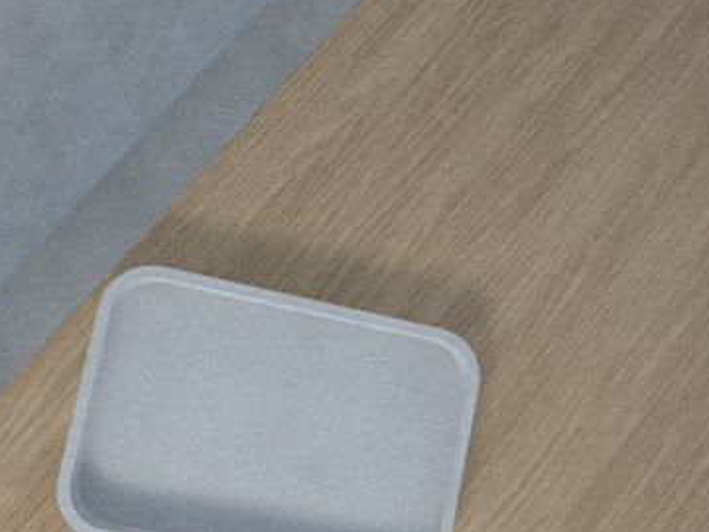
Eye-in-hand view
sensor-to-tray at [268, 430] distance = 441 mm
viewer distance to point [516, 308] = 488 mm
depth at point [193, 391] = 437 mm
